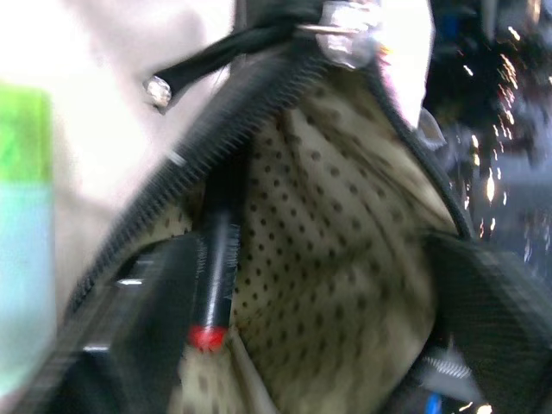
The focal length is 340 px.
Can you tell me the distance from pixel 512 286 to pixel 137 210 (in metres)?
0.083

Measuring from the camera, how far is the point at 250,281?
0.602 feet

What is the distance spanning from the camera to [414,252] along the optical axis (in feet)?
0.337

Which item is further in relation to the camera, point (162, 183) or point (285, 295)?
point (285, 295)

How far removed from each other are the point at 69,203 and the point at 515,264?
0.531 ft

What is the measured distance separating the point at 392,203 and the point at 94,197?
0.433 ft

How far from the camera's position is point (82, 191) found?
155 millimetres

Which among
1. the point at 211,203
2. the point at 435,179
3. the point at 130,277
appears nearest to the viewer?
the point at 130,277

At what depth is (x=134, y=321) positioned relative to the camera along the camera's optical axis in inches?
2.31

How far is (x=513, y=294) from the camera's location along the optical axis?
0.064 metres

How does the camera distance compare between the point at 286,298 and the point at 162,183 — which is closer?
the point at 162,183

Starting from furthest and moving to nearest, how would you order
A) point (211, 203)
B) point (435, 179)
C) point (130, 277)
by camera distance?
point (211, 203) → point (435, 179) → point (130, 277)

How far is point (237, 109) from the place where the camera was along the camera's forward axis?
84 mm

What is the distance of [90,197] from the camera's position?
15.8 centimetres

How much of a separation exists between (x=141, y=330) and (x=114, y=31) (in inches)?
6.29

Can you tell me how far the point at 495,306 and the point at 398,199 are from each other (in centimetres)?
4.3

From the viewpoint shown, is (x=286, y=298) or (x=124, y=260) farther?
(x=286, y=298)

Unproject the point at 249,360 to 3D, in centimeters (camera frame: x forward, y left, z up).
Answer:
(19.0, 1.2, -8.5)

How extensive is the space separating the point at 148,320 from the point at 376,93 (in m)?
0.071

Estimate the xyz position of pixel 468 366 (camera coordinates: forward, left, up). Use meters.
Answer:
(0.077, -0.045, -0.036)

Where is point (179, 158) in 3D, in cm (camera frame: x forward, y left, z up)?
(8.2, 2.2, 1.2)

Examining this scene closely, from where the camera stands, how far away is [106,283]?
0.065m

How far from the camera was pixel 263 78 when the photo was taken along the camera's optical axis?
0.082 m
